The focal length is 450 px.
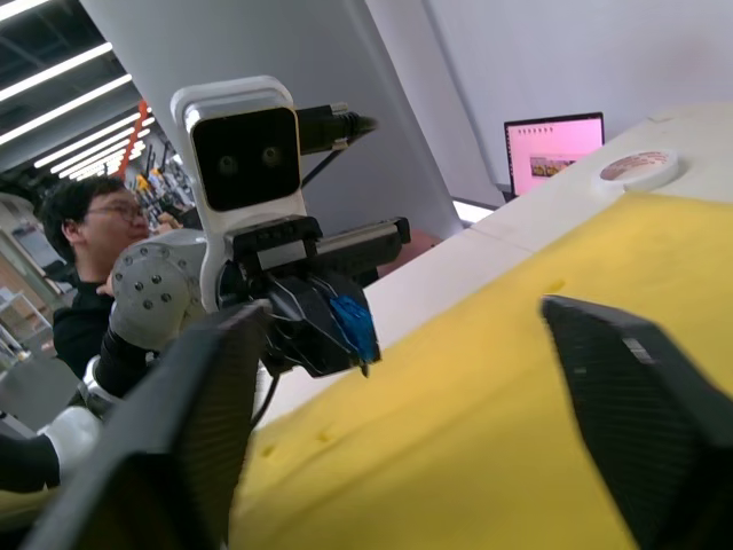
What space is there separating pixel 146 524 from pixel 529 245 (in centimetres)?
52.6

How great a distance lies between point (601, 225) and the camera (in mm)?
473

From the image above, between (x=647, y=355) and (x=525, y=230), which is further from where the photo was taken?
(x=525, y=230)

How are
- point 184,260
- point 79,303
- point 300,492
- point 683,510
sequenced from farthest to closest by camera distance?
point 79,303 > point 300,492 > point 184,260 > point 683,510

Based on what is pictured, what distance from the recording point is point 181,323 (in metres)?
0.273

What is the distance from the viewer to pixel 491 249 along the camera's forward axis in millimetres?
574

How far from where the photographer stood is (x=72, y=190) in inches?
37.99

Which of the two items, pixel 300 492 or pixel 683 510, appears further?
pixel 300 492

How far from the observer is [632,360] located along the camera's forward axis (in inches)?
2.82

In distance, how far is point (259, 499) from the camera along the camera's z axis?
0.347 meters

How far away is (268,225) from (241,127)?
0.040 m

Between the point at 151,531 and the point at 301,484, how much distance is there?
30.6cm

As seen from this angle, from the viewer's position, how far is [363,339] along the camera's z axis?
0.146 meters

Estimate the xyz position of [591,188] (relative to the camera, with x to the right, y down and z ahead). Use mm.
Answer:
(297, -114, 590)

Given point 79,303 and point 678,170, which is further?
point 79,303

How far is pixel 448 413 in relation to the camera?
0.334 meters

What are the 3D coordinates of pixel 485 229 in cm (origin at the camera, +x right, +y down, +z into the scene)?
(16.9, -6.3, 64.3)

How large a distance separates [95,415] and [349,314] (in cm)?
24.0

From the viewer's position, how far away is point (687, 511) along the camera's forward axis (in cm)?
6.3

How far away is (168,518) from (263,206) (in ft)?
0.490

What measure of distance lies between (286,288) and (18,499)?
251 mm

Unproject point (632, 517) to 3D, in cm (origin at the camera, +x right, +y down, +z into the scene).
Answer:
(4.4, 4.1, 7.4)

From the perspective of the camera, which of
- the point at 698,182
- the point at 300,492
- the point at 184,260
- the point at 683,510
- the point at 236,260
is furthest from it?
the point at 698,182
